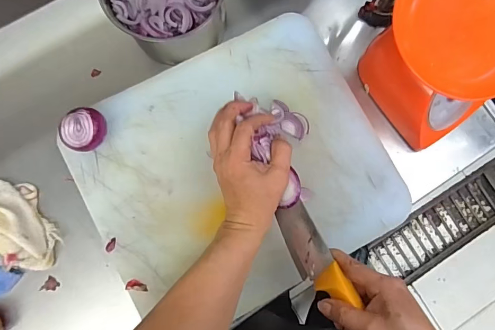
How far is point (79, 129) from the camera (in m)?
0.48
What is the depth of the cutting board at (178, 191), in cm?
52.5
